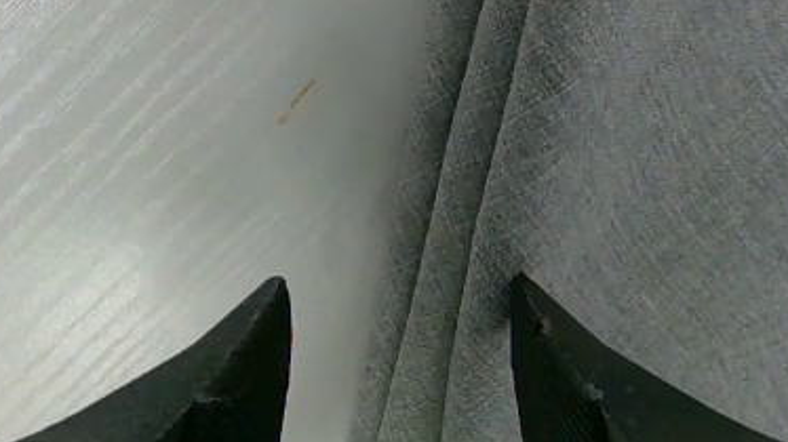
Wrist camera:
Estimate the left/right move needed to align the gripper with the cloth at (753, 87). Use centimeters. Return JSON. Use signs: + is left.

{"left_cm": -7.6}

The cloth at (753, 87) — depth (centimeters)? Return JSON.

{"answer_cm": 17.3}

